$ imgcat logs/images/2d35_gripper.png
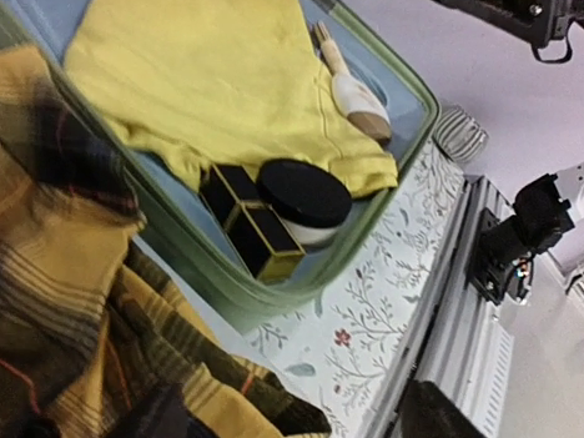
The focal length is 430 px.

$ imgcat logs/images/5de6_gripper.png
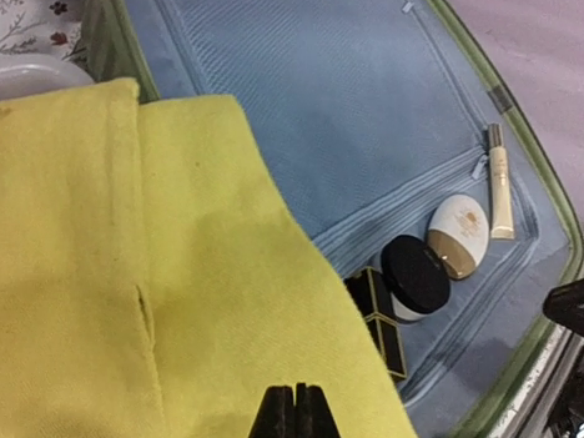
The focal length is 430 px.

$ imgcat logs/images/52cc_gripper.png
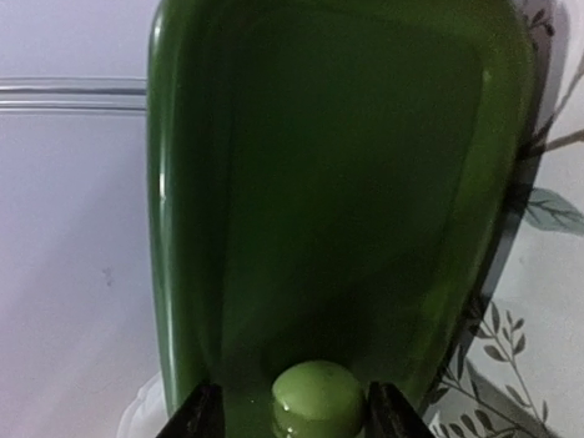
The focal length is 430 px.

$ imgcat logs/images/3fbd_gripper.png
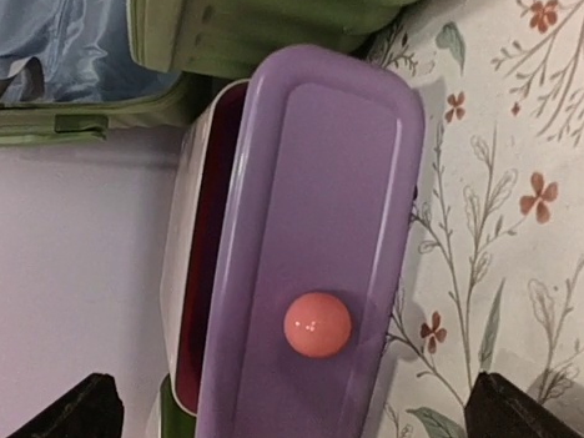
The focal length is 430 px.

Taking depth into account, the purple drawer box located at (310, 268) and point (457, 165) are 6.6 cm apart.
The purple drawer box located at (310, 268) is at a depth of 15.6 cm.
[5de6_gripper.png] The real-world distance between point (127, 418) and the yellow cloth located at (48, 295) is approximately 4.8 cm.
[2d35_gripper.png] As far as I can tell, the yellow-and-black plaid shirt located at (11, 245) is 13.9 cm from the camera.
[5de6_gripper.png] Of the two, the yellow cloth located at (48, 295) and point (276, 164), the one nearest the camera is the yellow cloth located at (48, 295).
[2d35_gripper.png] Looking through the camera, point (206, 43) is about 35.7 cm away.
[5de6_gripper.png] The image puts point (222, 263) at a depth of 14.6 cm.
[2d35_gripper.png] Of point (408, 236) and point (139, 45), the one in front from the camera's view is point (139, 45).
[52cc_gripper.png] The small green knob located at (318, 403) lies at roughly 8.4 cm from the camera.
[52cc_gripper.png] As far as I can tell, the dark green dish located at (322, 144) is 7.3 cm from the camera.
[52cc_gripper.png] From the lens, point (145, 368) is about 39.2 cm away.
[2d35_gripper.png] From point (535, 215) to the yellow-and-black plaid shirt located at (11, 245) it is 57.3 cm.
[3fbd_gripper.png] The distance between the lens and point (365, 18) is 17.2 cm.
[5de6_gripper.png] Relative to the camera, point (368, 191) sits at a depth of 34.3 cm.
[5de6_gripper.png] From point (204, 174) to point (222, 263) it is 3.5 cm.
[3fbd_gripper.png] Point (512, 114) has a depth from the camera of 12.0 cm.
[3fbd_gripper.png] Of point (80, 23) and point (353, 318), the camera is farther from point (80, 23).
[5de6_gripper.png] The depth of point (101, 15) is 21.7 cm.
